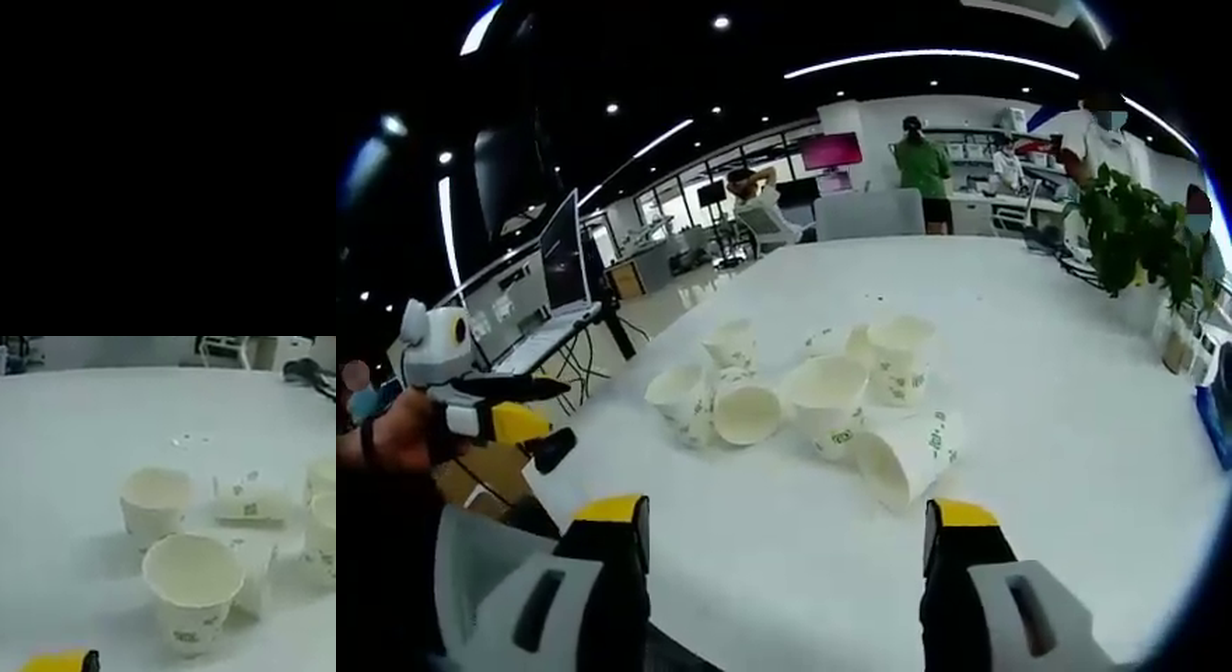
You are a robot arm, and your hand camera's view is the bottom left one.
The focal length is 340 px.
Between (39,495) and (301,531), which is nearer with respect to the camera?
(301,531)

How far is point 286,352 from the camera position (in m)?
2.875

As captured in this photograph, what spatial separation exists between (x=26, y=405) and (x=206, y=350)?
220.8 centimetres

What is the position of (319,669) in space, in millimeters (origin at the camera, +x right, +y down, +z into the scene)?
(121, 145, 250)

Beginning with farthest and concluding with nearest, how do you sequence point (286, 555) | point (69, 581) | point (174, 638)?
point (286, 555) → point (69, 581) → point (174, 638)

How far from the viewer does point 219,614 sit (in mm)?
230

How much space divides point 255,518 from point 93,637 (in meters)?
0.251

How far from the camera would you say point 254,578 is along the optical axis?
26.7 cm

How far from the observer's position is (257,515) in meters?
0.403

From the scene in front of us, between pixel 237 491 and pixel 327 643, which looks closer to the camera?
pixel 327 643

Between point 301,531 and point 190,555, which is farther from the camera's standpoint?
point 301,531

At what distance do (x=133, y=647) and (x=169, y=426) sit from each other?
0.479 meters

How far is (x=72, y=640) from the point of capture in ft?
0.911

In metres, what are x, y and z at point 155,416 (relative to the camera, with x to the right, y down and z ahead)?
(-0.031, -0.181, 0.705)

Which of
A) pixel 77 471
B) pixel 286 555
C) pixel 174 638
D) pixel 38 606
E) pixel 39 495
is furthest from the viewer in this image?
pixel 77 471

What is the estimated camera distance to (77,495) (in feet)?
1.501

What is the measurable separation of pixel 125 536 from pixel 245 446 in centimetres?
31.8

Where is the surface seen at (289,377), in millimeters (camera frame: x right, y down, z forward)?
(399, -435, 1062)

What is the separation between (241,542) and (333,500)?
112 millimetres

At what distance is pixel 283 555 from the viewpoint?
371 mm

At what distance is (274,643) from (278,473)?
0.320m

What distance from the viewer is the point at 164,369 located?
1075 mm

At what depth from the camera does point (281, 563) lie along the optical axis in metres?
0.359
